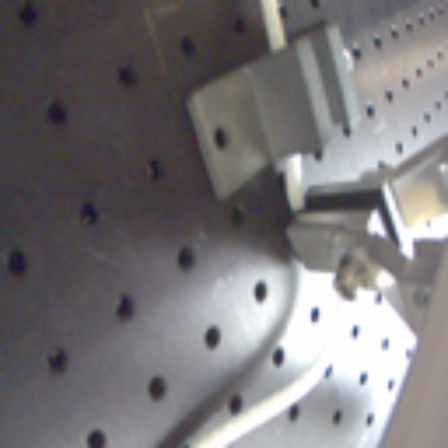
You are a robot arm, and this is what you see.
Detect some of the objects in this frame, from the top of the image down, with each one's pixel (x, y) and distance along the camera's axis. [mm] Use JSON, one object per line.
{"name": "white cable", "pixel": [274, 36], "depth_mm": 137}
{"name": "gray metal bracket", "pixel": [288, 103], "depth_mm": 123}
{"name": "white cable", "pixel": [292, 169], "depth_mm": 144}
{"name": "white cable", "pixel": [288, 397], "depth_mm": 139}

